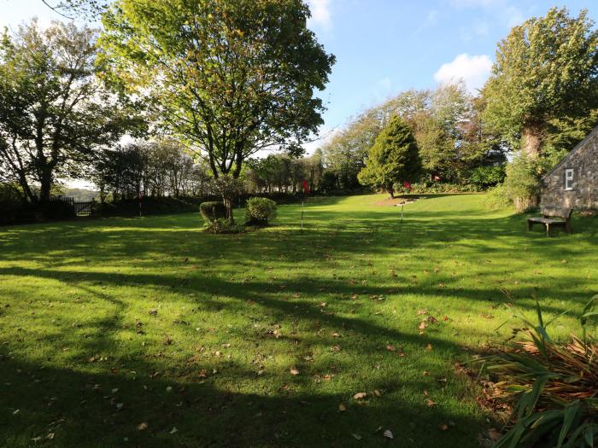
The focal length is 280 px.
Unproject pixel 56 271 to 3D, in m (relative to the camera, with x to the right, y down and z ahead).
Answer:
(-6.81, 1.34, 7.81)

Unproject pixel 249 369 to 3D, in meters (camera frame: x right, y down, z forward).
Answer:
(-0.67, 1.97, 3.74)

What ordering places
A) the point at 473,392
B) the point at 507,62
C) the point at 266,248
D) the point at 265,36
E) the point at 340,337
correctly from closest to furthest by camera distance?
the point at 473,392, the point at 340,337, the point at 266,248, the point at 265,36, the point at 507,62

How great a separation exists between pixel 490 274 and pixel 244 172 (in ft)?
49.2

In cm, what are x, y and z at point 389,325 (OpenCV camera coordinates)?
(152, 172, 470)

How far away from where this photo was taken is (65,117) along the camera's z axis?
22469mm

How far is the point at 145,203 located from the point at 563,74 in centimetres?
3629

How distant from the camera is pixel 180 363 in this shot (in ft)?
12.8

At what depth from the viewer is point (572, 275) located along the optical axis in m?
6.47

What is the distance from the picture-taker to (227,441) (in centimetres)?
269

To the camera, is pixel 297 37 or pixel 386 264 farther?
pixel 297 37

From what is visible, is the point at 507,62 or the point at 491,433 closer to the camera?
the point at 491,433

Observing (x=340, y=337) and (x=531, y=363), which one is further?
(x=340, y=337)

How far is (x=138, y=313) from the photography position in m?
5.34

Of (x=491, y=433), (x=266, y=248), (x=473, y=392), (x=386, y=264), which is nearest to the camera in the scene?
(x=491, y=433)

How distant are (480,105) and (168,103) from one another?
139 ft

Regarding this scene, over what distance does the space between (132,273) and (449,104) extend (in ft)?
150

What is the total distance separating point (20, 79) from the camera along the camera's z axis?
65.8 feet

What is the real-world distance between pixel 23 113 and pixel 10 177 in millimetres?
4993

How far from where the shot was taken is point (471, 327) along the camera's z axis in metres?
4.51

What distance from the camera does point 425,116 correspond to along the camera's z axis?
135 ft

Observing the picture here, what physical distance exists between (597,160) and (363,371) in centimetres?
1779

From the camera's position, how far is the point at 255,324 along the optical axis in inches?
193
